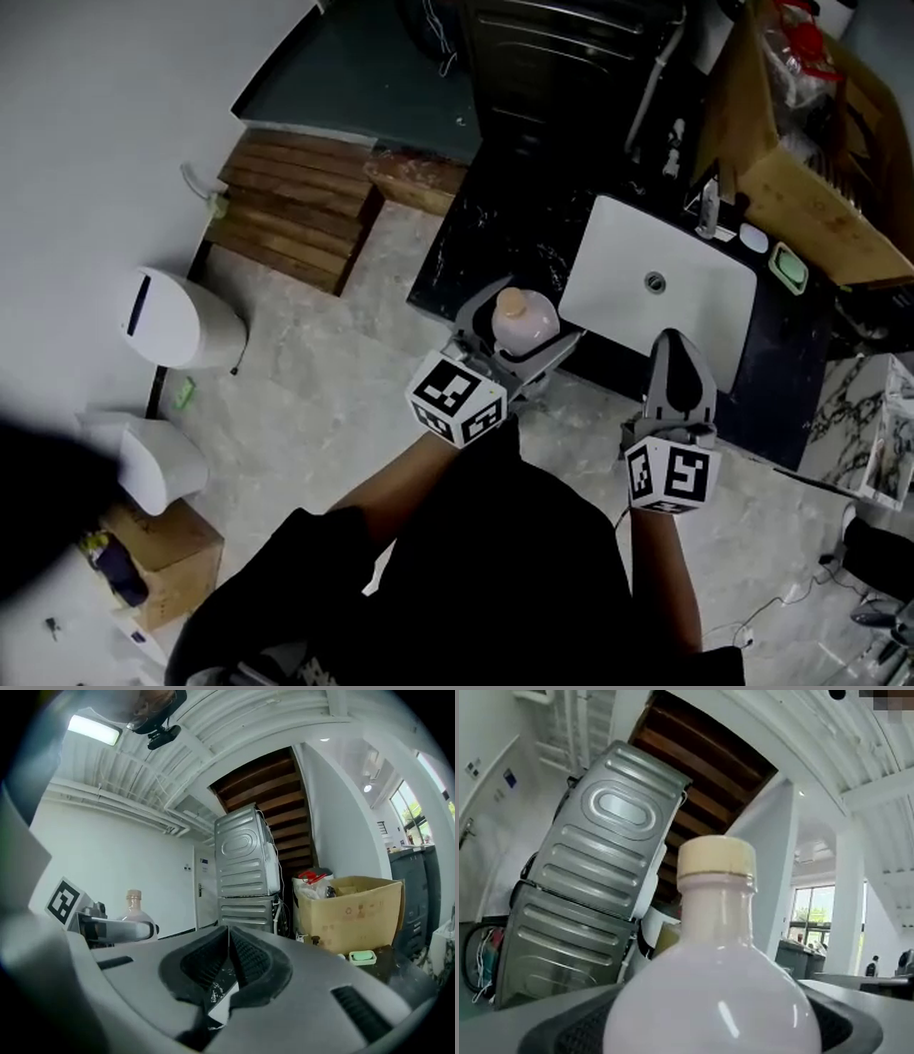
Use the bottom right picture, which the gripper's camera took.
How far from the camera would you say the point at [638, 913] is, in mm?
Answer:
813mm
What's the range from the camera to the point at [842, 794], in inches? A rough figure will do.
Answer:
54in
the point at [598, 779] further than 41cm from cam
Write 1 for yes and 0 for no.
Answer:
1
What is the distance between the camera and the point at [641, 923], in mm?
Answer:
1516mm
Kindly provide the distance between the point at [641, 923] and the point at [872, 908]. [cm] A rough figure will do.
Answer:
620cm
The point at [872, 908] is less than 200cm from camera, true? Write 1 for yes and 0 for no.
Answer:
0
